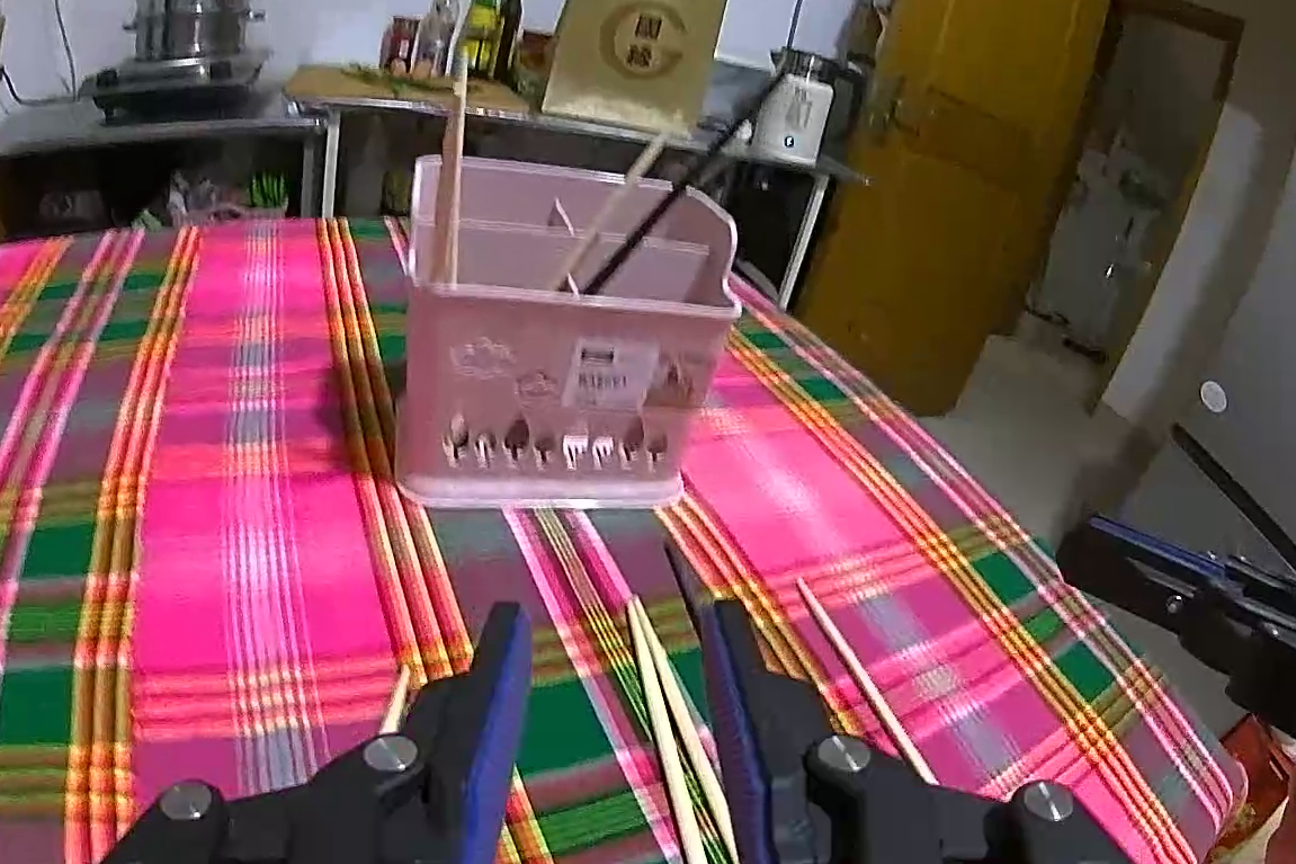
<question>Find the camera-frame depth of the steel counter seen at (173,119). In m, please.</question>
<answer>0.891 m</answer>
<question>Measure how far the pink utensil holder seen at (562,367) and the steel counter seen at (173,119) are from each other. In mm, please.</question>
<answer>1053 mm</answer>
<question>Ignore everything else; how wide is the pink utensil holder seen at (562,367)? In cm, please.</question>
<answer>13.9 cm</answer>
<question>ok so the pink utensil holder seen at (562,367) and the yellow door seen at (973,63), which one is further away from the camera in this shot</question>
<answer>The yellow door</answer>
